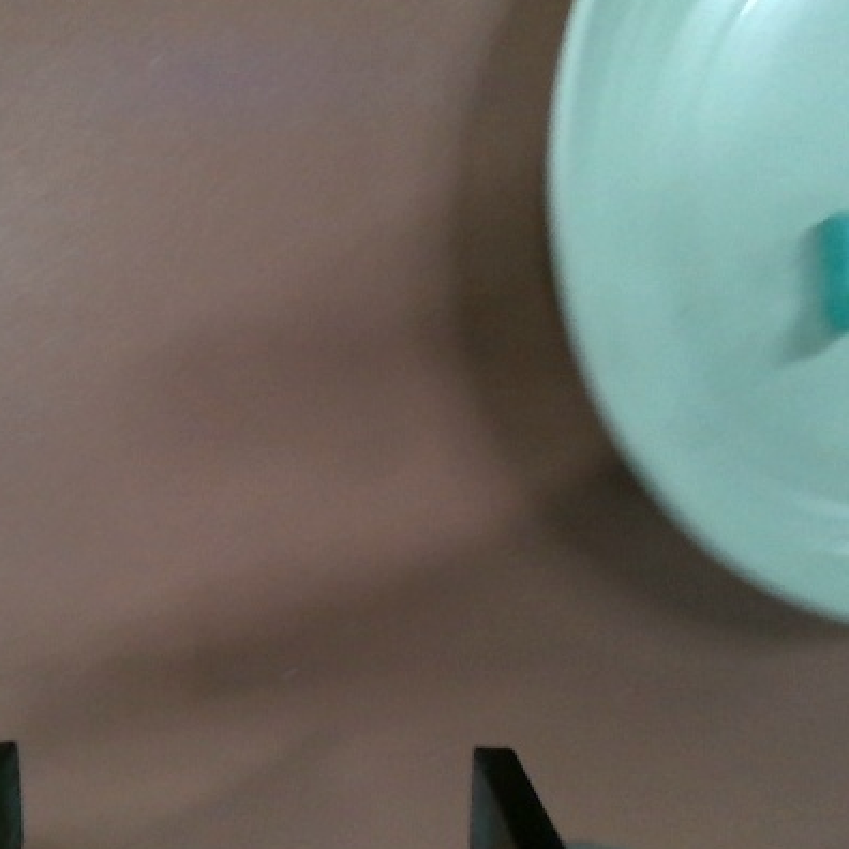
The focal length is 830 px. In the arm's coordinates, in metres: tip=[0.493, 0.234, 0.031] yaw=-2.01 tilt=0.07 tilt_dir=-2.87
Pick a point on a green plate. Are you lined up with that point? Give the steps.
Green plate: at (747, 95)
Spot straight below the gripper: (253, 686)
Error right in the picture ≈ 0.108 m
Error up in the picture ≈ 0.134 m
Picture right, in the arm's axes = (cos(yaw), sin(yaw)) = (cos(-2.01), sin(-2.01)) = (-0.425, -0.905)
Picture up, in the arm's axes = (-sin(yaw), cos(yaw)) = (0.905, -0.425)
Move = error right · picture right + error up · picture up = 0.108 · (-0.425, -0.905) + 0.134 · (0.905, -0.425) = (0.075, -0.155) m
Target = tip + move = (0.493, 0.234) + (0.075, -0.155) = (0.568, 0.079) m
Length of the move = √(0.075² + (-0.155)²) = 0.172 m
Lined up (within 0.02 m)? 0.172 ≥ 0.02, so no
